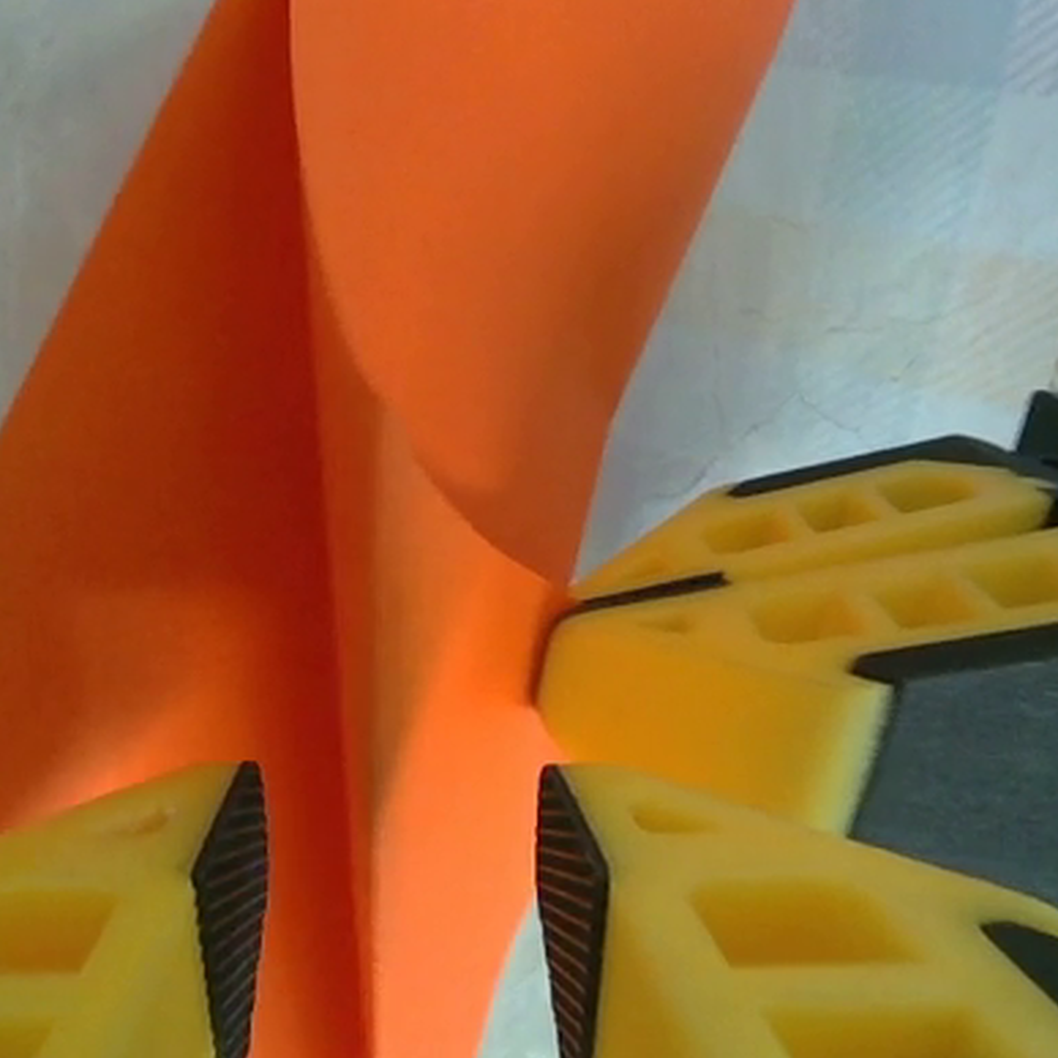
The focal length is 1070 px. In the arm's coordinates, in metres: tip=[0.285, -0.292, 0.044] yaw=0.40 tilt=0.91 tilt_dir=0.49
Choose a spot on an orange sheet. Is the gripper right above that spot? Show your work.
Orange sheet: at (271, 522)
Going straight down, the gripper lands at: (197, 707)
Gap right in the picture ~ 0.011 m
Gap up in the picture ~ 0.016 m
Picture right, in the arm's axes = (cos(yaw), sin(yaw)) = (cos(0.40), sin(0.40)) = (0.921, 0.389)
Picture up, in the arm's axes = (-sin(yaw), cos(yaw)) = (-0.389, 0.921)
Move = gap right * picture right + gap up * picture up = 0.011 * (0.921, 0.389) + 0.016 * (-0.389, 0.921) = (0.004, 0.019) m
Goal = tip + move = (0.285, -0.292) + (0.004, 0.019) = (0.289, -0.273) m
Distance to move = sqrt(0.004**2 + 0.019**2) = 0.019 m
Lined up (within 0.02 m)? 0.019 < 0.02, so yes
